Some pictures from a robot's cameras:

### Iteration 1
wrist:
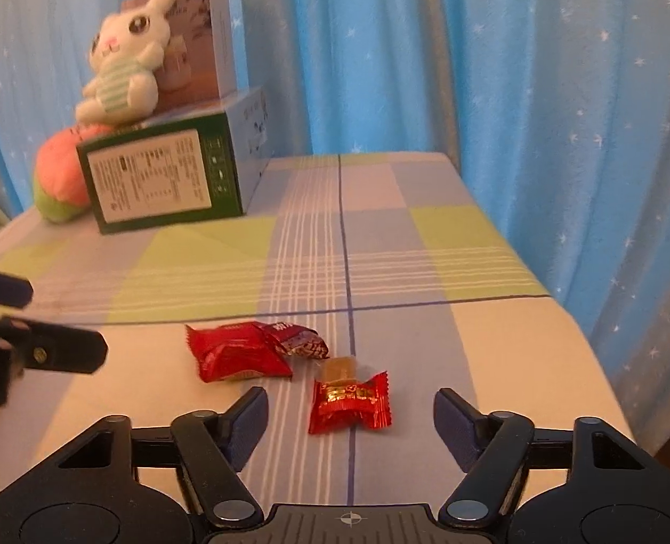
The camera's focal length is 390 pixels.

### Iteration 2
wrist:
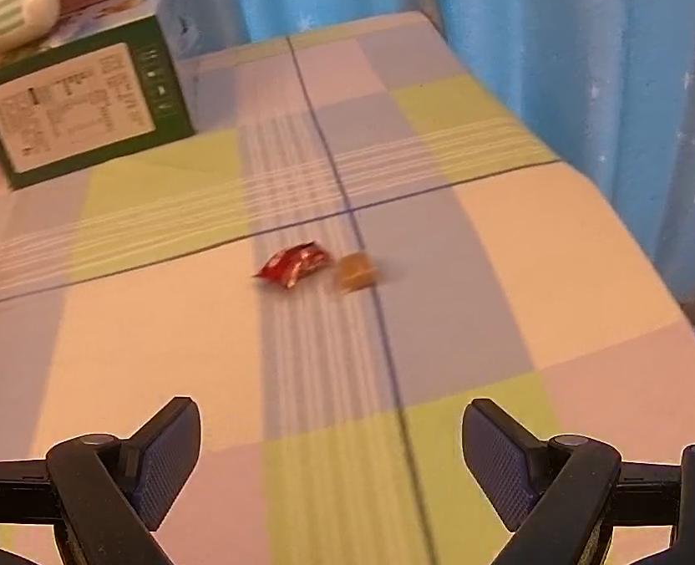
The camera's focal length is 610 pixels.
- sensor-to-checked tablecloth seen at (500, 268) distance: 38.5 cm.
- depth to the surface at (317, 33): 74.1 cm.
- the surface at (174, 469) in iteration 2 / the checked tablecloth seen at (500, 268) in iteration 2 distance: 30.6 cm.
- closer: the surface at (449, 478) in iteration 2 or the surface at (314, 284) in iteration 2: The surface at (449, 478) in iteration 2.
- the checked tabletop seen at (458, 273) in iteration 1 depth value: 33.3 cm.
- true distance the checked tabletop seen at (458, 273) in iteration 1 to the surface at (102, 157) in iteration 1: 41.8 cm.
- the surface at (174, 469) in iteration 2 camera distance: 11.0 cm.
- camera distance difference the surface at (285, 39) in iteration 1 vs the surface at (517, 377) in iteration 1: 34.0 cm.
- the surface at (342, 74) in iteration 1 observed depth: 68.2 cm.
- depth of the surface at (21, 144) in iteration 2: 54.3 cm.
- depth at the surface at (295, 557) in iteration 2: 27.0 cm.
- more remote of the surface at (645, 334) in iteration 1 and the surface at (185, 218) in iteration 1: The surface at (645, 334) in iteration 1.
